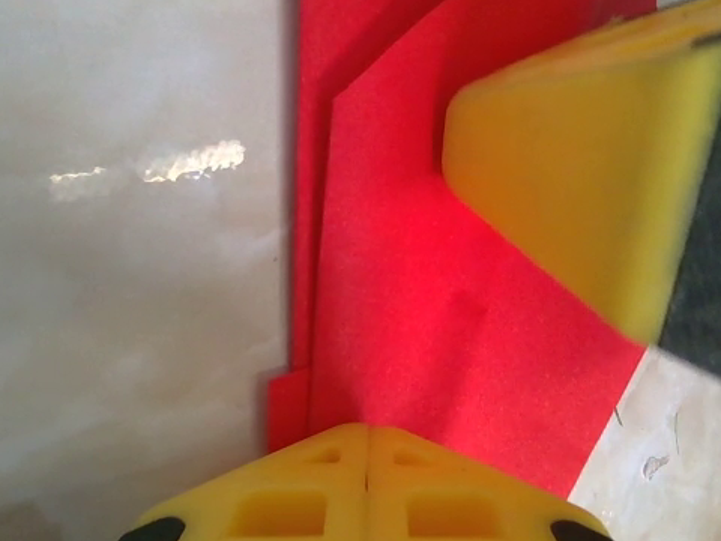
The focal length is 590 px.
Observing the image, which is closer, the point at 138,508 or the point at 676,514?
the point at 138,508

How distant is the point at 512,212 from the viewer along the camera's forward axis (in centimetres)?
7.7

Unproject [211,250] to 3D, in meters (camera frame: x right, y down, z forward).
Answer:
(-0.020, -0.003, 0.078)

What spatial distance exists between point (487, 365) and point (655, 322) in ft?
0.17

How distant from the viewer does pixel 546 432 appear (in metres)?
0.13

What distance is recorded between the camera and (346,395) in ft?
0.30

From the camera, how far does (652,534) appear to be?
16.8 centimetres

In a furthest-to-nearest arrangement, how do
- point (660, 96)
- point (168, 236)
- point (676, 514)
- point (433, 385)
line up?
point (676, 514), point (433, 385), point (168, 236), point (660, 96)

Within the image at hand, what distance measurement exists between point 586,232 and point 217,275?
4.6 cm

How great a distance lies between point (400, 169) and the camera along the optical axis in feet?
0.30

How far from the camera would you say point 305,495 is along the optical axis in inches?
2.83

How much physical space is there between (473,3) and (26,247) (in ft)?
0.25

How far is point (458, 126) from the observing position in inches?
3.45

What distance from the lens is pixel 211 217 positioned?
77mm

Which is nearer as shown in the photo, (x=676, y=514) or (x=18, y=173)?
(x=18, y=173)

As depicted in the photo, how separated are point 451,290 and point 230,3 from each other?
57 millimetres

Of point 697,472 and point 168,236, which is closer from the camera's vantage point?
point 168,236

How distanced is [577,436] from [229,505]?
0.09 metres

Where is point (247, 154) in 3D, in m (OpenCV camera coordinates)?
(-0.015, -0.016, 0.078)

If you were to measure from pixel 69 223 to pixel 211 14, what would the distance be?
3.1cm

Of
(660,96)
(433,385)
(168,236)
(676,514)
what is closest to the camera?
(660,96)

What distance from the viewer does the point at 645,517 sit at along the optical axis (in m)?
0.16

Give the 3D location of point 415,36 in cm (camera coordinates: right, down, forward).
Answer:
(0.8, -3.6, 9.0)
